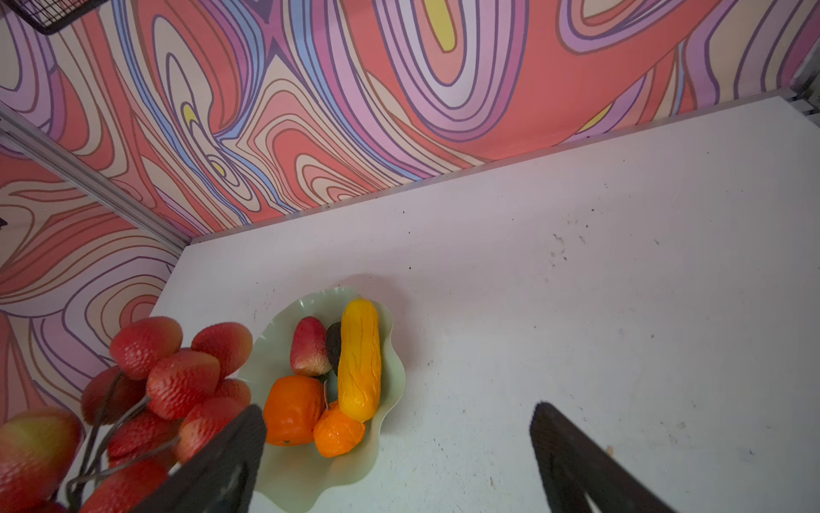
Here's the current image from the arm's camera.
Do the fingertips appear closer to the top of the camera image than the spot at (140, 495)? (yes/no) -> Yes
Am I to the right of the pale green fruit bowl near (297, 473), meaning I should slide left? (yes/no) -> Yes
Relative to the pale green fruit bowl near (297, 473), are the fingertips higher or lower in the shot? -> Higher
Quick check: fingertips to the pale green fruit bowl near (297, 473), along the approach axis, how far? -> 11.5 centimeters
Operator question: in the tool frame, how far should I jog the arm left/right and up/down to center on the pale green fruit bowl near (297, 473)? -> Left: 10.2 centimeters and down: 24.5 centimeters
